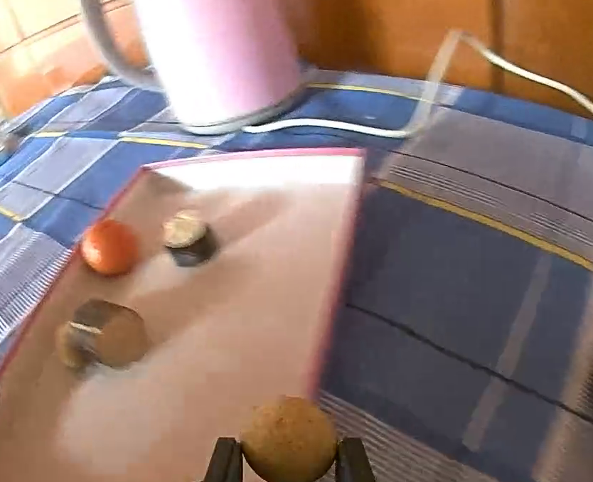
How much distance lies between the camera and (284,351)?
216 millimetres

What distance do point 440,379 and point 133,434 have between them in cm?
15.7

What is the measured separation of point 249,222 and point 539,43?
349 millimetres

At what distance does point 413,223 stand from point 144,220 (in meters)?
0.205

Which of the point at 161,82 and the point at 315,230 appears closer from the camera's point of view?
the point at 315,230

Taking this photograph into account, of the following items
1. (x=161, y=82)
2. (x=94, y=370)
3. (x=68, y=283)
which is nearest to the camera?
(x=94, y=370)

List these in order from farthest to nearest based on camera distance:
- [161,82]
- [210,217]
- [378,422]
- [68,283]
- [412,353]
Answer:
[161,82]
[210,217]
[68,283]
[412,353]
[378,422]

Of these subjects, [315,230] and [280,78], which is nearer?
[315,230]

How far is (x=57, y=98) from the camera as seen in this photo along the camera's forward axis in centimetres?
85.3

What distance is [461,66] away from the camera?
44.1cm

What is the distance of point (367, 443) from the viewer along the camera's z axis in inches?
6.93

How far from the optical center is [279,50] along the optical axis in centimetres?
40.7

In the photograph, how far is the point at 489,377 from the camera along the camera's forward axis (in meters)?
0.193

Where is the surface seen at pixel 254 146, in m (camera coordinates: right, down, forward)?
(-0.038, -0.089, 0.398)

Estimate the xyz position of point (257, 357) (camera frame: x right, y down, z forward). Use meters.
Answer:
(-0.020, 0.059, 0.217)

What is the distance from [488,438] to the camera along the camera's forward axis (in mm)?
169

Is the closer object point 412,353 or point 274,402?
point 274,402

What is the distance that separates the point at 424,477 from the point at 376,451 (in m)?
0.024

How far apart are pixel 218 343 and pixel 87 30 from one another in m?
0.364

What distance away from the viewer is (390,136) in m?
0.370

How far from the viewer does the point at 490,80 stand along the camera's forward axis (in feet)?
1.409

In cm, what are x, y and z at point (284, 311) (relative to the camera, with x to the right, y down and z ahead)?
(-0.6, 3.8, 23.7)

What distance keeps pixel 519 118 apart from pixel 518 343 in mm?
260
